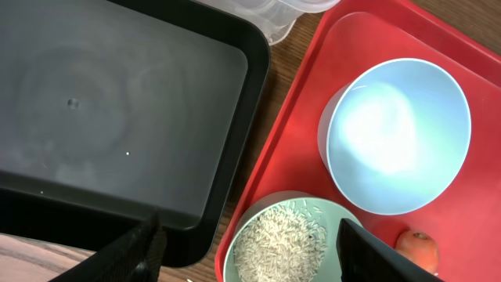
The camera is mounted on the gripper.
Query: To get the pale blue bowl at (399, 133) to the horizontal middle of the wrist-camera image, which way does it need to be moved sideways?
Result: left
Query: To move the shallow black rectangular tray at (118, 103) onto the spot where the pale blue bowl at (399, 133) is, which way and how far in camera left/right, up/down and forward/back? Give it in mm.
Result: 249mm right, 24mm down and 34mm forward
